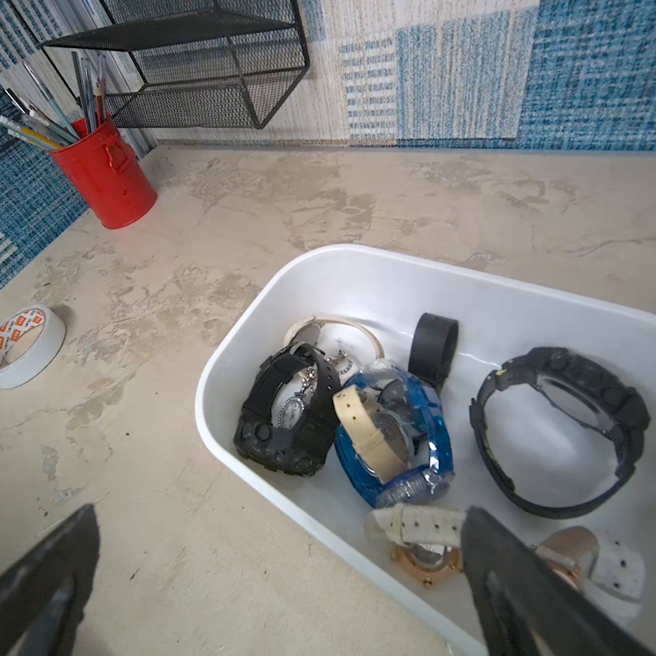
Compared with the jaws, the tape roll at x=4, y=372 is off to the left.
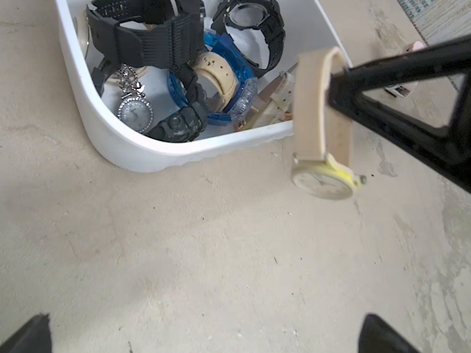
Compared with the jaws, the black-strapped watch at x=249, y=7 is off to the right.
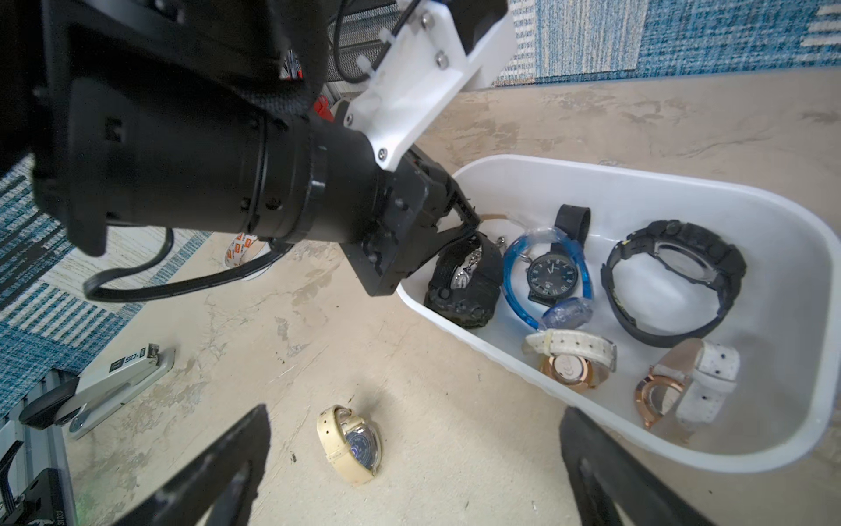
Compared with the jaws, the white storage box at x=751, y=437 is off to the right.
